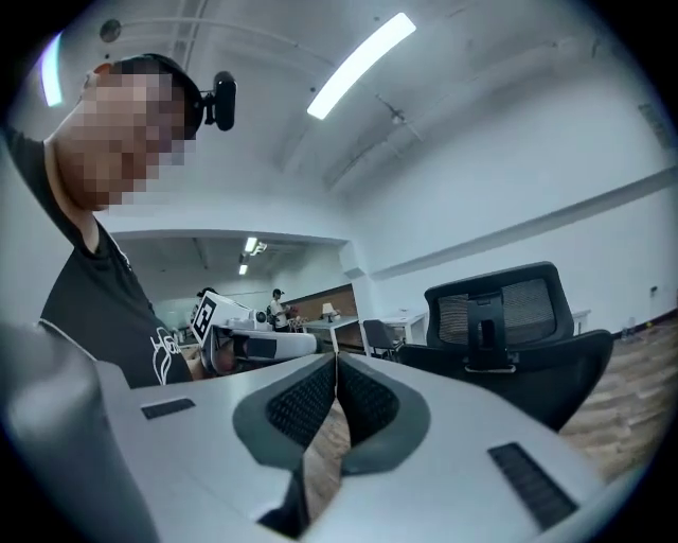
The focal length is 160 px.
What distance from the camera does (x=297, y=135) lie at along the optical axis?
1650 millimetres

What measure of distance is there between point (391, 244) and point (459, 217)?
0.961m

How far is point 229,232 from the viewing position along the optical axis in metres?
1.708

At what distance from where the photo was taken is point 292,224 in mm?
2126

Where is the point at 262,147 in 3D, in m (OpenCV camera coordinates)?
(-1.112, -1.789, 1.829)

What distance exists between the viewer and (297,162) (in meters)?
2.016

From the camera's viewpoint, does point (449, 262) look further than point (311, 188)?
No

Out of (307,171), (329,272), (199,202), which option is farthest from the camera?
(329,272)

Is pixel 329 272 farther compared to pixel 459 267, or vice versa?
pixel 329 272

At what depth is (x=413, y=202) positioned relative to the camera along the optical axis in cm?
190.7

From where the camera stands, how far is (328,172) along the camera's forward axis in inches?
96.83

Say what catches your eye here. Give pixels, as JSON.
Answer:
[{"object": "chair", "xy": [509, 319]}]

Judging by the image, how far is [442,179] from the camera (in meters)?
1.583

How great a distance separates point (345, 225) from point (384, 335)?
182.8 cm

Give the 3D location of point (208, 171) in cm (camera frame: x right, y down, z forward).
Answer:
(-170.2, -130.9, 151.9)

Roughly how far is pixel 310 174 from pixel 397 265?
6.713 ft

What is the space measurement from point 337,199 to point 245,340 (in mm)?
2837

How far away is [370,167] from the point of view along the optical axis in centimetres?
224.6
